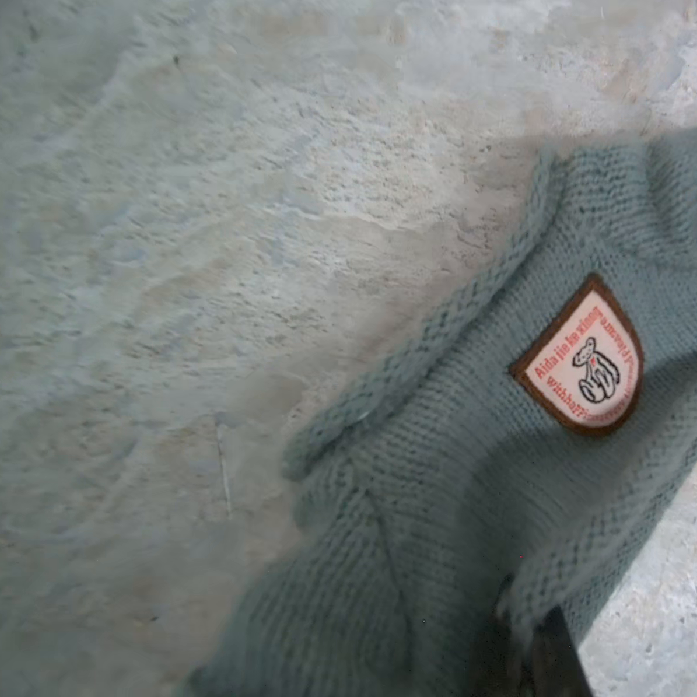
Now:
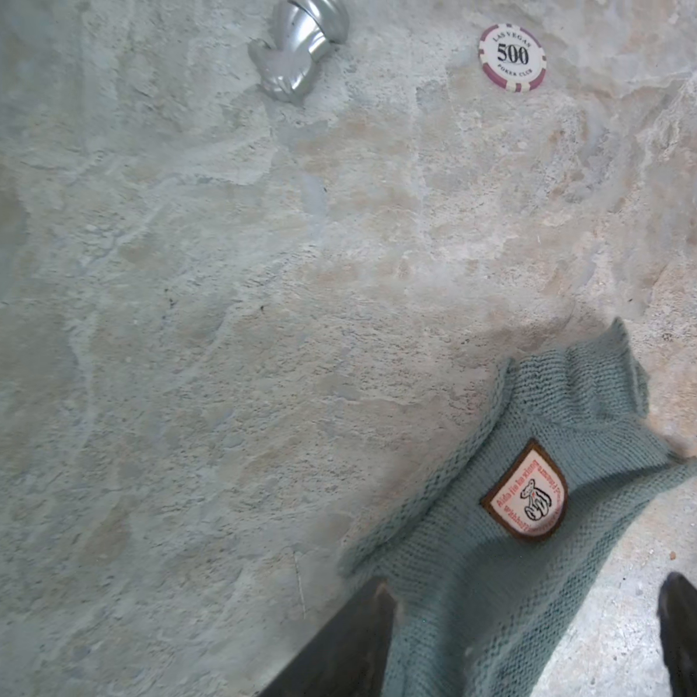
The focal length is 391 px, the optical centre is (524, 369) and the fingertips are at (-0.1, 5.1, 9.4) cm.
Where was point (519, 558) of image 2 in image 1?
[570, 458]
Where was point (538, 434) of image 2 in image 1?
[602, 268]
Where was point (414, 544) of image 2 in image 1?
[409, 423]
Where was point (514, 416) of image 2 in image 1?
[565, 233]
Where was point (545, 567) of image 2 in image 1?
[624, 474]
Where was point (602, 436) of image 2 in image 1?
out of view
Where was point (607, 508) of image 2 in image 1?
out of view
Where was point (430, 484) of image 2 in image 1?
[432, 326]
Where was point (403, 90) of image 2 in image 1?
out of view
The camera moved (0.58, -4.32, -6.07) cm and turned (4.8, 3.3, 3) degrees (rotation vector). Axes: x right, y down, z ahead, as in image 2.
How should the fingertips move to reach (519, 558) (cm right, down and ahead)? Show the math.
Same point in image 1: (570, 458)
Lens distortion: small, but non-square pixels can throw off triangulation
Estimated depth ≈ 16.4 cm
Right of the camera ≈ -0.2 cm
Down from the camera ≈ 7.4 cm
Offset = (right, down, depth) - fingertips = (-0.2, 7.4, 16.4) - (-0.1, 5.1, 9.4) = (-0.1, 2.3, 7.0) cm
Between the fingers? no
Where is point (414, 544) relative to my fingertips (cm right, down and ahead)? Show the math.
Same point in image 1: (409, 423)
Lens distortion: small, but non-square pixels can throw off triangulation
Estimated depth ≈ 14.4 cm
Right of the camera ≈ -4.0 cm
Down from the camera ≈ 6.0 cm
Offset = (right, down, depth) - fingertips = (-4.0, 6.0, 14.4) - (-0.1, 5.1, 9.4) = (-3.9, 0.9, 5.0) cm
Between the fingers? no
